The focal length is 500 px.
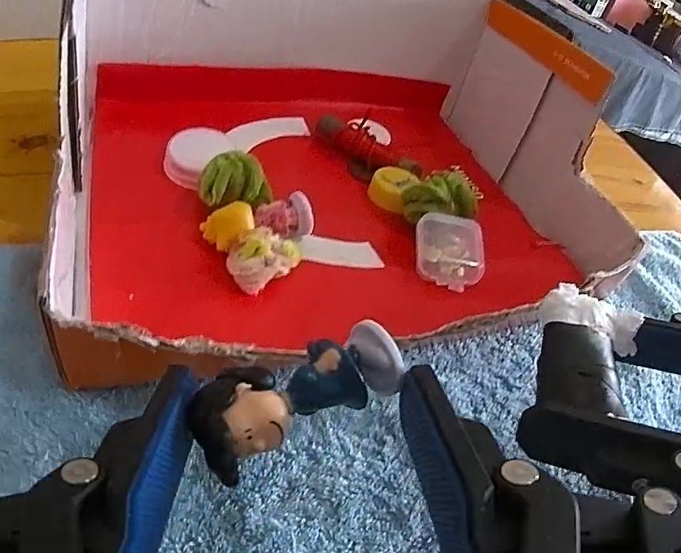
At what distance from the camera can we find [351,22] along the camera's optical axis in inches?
11.79

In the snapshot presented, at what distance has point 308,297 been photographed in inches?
8.42

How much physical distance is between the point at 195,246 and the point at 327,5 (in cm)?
18.3

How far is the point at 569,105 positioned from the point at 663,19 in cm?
144.1

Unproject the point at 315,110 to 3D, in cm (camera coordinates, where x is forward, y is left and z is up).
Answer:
(32.9, 1.6, 11.4)

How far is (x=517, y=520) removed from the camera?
0.07 metres

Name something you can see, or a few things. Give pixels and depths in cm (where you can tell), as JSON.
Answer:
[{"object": "open cardboard box", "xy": [280, 13], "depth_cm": 27.9}, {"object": "small clear lidded container", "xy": [448, 246]}, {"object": "small figurine", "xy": [273, 404], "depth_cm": 11.2}, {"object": "red knotted ornament", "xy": [359, 140], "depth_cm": 29.4}]

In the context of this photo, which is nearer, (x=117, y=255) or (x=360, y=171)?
(x=117, y=255)

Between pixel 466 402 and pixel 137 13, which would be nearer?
pixel 466 402

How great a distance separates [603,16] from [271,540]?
154.5 centimetres

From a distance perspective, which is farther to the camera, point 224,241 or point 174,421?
point 224,241

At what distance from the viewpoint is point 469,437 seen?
0.287 feet

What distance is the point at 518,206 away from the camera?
31.9 cm

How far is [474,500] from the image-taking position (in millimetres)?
72

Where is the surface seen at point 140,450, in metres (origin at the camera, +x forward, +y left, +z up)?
(0.080, 0.035, -0.031)

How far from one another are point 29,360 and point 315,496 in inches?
4.54

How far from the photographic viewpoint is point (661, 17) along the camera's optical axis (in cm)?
117.9

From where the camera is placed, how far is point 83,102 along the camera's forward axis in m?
0.23
